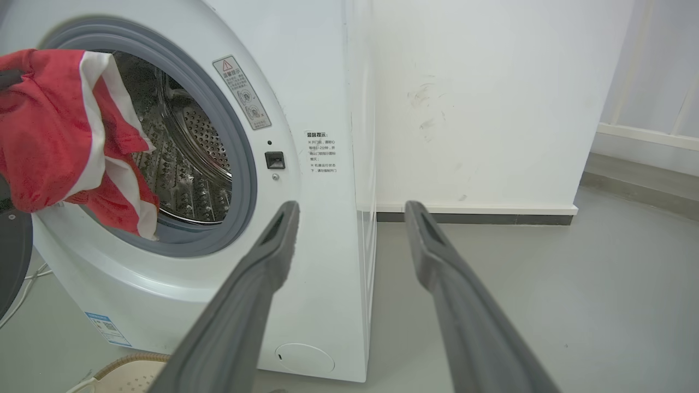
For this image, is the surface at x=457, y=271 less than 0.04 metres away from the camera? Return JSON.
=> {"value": false}
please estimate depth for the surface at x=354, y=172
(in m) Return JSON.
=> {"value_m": 0.307}
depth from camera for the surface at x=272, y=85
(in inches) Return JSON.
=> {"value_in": 10.7}
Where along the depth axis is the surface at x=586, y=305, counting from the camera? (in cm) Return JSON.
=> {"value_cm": 65.2}
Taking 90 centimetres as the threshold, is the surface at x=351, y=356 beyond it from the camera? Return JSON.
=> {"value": false}
